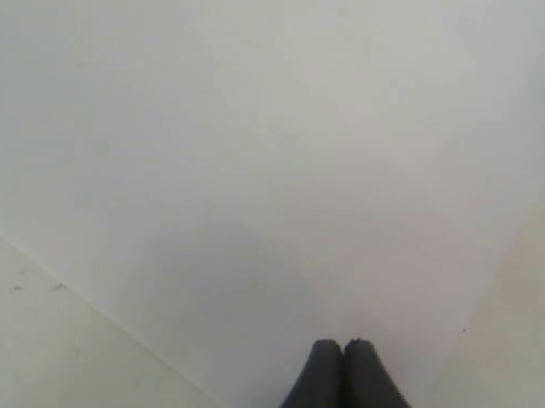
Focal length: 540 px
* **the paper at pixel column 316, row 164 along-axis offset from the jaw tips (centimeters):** 4.2
